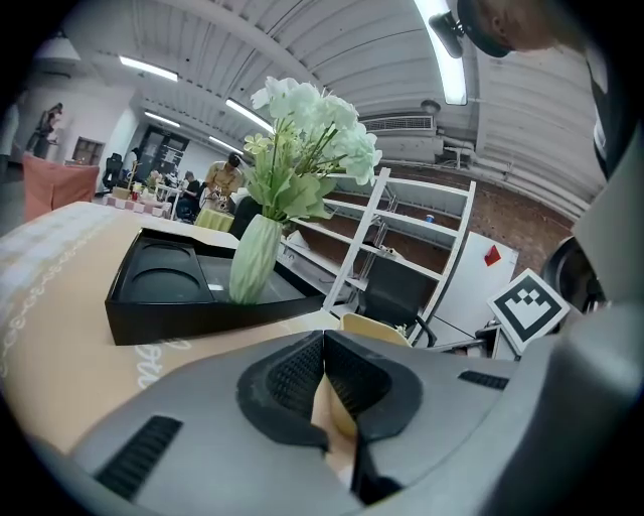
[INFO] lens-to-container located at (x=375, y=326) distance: 22.9 centimeters.
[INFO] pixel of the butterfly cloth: Not visible.
